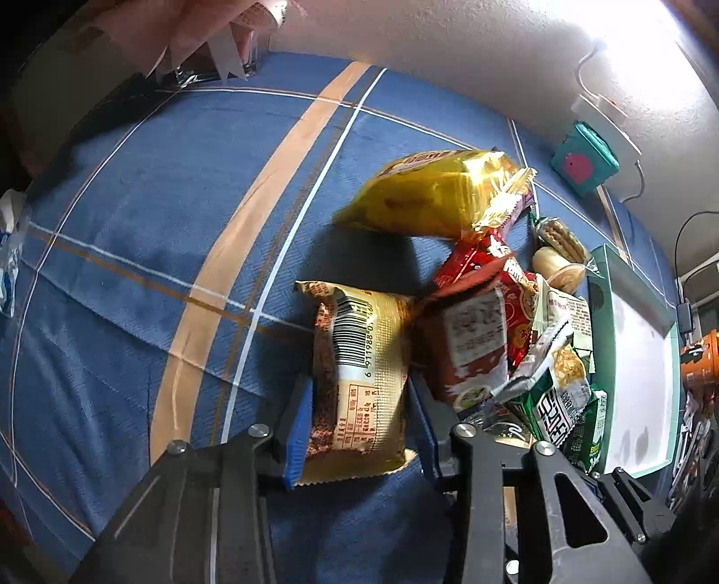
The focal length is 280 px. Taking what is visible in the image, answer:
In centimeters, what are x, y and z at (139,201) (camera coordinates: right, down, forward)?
(-17.0, -8.4, 15.3)

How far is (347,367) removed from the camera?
0.354ft

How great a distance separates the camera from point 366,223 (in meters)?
0.16

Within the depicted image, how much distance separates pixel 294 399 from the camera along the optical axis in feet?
0.32

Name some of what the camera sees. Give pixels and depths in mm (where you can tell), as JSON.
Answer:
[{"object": "red-and-white packet", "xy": [472, 346], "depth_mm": 120}, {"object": "tan barcode snack pack", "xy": [359, 359], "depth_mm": 111}, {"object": "yellow foil bag", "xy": [441, 192], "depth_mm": 114}, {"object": "blue checked cloth", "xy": [157, 215], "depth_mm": 152}, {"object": "green-rimmed tray", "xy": [602, 314]}]

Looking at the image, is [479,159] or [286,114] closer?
[479,159]

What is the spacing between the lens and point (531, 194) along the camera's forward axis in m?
0.20

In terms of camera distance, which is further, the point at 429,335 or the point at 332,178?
the point at 332,178

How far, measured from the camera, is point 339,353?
0.11m

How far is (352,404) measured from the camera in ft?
0.34

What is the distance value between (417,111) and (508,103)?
0.18 m

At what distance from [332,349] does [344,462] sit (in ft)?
0.16

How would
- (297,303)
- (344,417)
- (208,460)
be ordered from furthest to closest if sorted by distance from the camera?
(297,303)
(344,417)
(208,460)

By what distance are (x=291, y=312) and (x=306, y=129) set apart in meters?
0.17

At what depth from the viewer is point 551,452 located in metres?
0.06

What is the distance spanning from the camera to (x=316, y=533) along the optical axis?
112 mm

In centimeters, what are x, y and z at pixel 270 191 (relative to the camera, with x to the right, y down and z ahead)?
(-6.1, -8.2, 17.3)

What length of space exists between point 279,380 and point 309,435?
5.0cm
